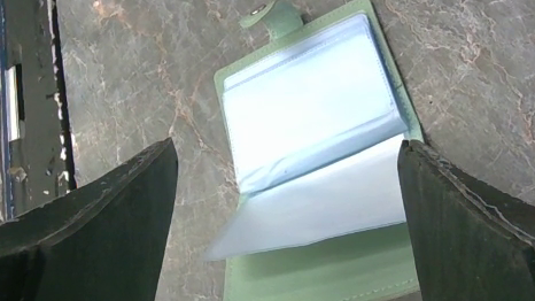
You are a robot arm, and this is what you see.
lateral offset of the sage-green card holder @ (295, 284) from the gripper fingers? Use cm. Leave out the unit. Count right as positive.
+0.3
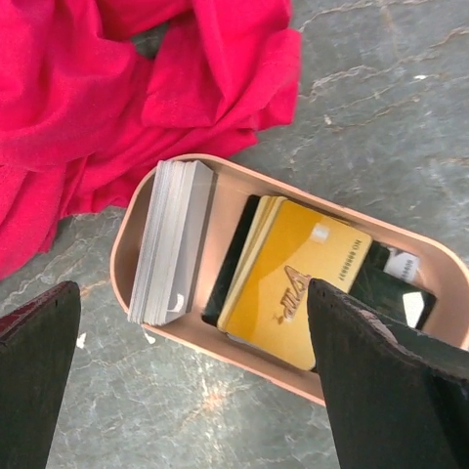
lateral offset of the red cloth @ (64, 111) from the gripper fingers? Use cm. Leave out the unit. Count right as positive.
-5.9
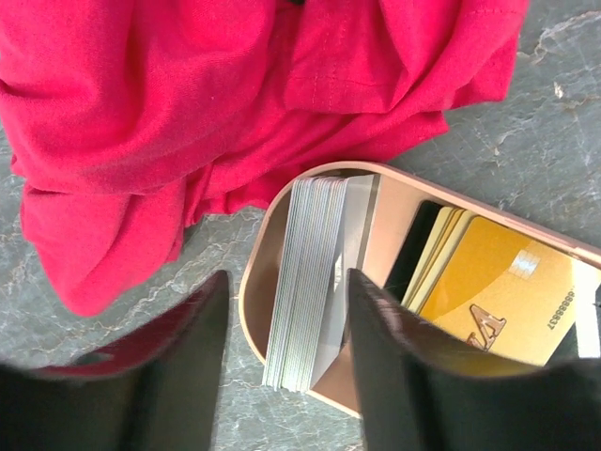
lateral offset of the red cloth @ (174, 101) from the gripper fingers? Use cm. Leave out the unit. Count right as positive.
-3.5
